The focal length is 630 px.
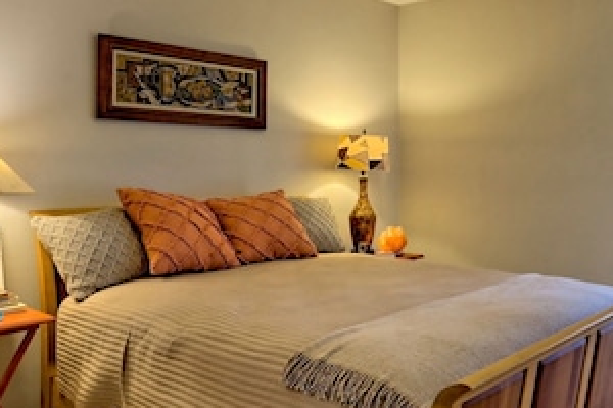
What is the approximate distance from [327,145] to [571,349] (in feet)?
9.21

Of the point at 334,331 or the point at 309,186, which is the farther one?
the point at 309,186

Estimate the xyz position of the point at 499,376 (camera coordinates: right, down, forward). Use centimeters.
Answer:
(48, 43, 153)

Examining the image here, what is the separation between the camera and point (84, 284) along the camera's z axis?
9.73ft

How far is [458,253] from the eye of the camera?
4572mm

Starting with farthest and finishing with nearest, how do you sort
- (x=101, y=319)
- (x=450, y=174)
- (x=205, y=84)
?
1. (x=450, y=174)
2. (x=205, y=84)
3. (x=101, y=319)

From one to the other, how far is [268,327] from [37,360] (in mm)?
1710

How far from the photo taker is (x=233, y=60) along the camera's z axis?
3.93 m

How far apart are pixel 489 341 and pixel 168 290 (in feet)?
4.61

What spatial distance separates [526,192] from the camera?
4.12 meters

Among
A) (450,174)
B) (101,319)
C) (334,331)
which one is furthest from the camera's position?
(450,174)

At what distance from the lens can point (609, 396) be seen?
223cm

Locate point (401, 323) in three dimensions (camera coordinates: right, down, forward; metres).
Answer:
(0.31, 0.38, 2.03)

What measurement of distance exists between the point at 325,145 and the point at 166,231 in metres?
1.64

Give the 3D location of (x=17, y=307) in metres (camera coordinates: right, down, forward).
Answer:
(-1.17, 0.42, 2.99)

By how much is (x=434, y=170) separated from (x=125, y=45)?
232 centimetres

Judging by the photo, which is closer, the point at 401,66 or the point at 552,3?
the point at 552,3

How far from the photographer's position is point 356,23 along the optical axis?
4.62 m

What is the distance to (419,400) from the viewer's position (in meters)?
1.56

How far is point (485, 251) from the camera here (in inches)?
173

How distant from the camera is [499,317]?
204 centimetres

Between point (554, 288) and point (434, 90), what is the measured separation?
2.55 meters

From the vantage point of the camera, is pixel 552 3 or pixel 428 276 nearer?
pixel 428 276
